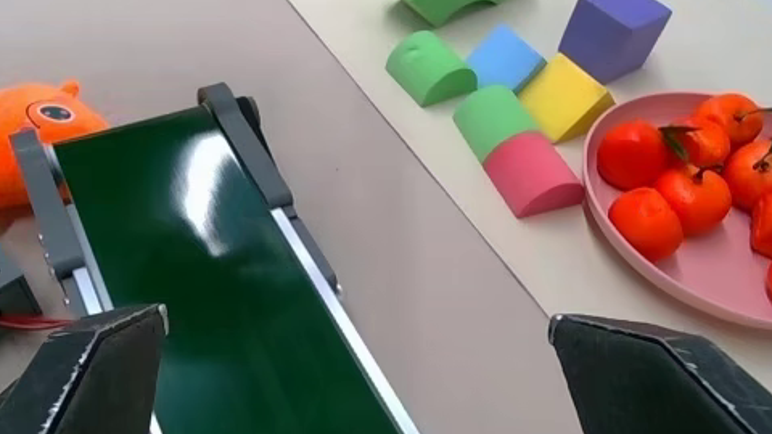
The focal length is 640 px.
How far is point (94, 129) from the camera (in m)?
0.345
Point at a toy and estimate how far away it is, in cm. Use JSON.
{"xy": [618, 21], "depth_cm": 43.8}
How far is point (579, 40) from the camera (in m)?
0.464
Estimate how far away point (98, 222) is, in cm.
28.0
